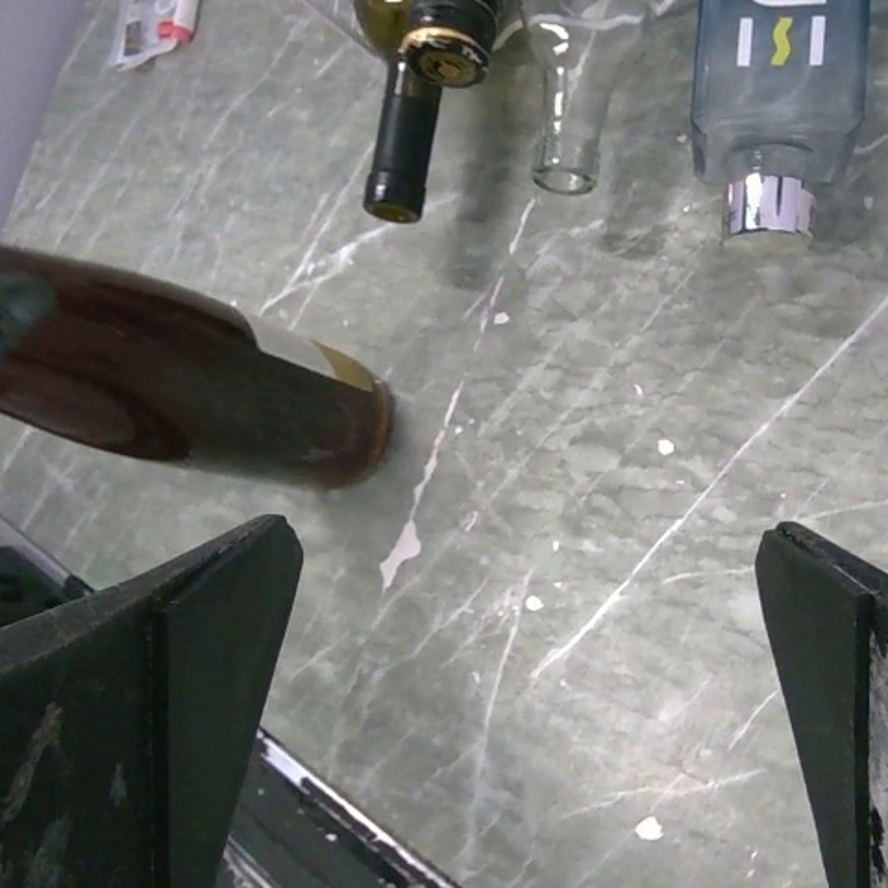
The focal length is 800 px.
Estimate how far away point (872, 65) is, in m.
0.34
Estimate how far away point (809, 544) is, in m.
0.13
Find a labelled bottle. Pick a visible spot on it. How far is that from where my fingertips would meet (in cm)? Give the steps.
Where the fingertips would meet: at (525, 541), depth ≈ 14.9 cm
Labelled bottle: at (779, 47), depth ≈ 28.0 cm
Ahead = object depth − fingertip depth = 28.0 − 14.9 = 13.1 cm
Right of the fingertips ≈ 8.4 cm
Down from the fingertips ≈ -15.7 cm
Straight-line distance = √(ahead² + right² + down²) = √(13.1² + 8.4² + (-15.7)²) = 22.1 cm
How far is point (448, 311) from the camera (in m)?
0.42
